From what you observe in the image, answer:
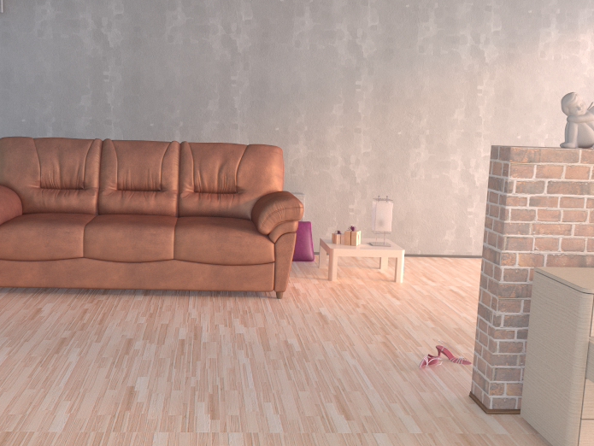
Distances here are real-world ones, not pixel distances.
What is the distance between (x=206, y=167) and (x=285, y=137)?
4.08 ft

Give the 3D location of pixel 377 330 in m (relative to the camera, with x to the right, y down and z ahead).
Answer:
(0.44, 0.60, 4.22)

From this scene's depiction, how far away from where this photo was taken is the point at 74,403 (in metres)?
2.92

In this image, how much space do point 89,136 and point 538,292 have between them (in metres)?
4.40

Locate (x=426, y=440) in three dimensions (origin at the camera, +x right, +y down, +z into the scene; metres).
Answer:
(0.47, 0.79, 2.75)

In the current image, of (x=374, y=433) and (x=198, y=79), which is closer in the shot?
(x=374, y=433)

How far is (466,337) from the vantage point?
4.17 m

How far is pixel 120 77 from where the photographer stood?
623 centimetres

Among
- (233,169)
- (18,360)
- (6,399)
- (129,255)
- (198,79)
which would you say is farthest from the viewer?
(198,79)

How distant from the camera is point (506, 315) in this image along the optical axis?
3.00m

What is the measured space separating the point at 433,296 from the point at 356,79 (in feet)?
7.21

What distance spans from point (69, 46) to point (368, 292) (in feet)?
10.4

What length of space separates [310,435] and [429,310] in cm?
216

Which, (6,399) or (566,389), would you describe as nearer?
(566,389)

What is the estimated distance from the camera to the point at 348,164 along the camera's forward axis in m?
6.55

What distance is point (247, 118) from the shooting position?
21.0 ft

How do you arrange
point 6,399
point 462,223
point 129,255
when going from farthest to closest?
1. point 462,223
2. point 129,255
3. point 6,399

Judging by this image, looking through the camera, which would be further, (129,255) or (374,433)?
(129,255)

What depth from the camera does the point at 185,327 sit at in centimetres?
409

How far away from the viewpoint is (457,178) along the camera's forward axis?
668 centimetres

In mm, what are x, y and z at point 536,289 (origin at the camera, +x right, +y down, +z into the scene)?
(898, 250, 2892)

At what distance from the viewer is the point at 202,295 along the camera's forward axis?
4.87 metres

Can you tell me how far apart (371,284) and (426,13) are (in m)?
2.48
